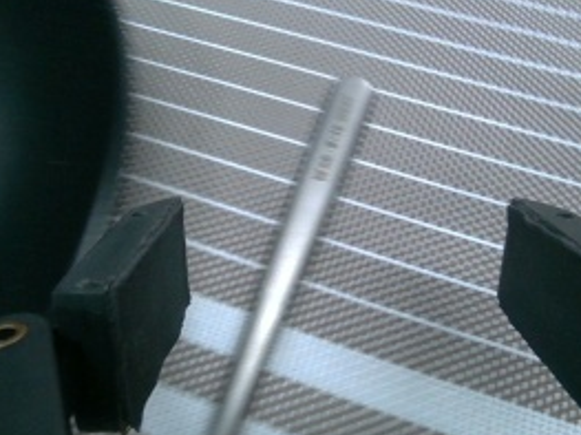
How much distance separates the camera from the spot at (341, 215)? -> The camera sees the spot at (341, 215) at a depth of 5.1 in.
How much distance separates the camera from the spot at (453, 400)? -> The camera sees the spot at (453, 400) at a depth of 4.4 in.
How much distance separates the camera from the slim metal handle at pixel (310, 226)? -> The camera sees the slim metal handle at pixel (310, 226) at a depth of 5.1 in.
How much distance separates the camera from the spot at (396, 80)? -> The camera sees the spot at (396, 80) at a depth of 5.8 in.
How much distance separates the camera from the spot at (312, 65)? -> The camera sees the spot at (312, 65) at a depth of 5.9 in.
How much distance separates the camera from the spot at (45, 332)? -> The camera sees the spot at (45, 332) at a depth of 2.5 in.
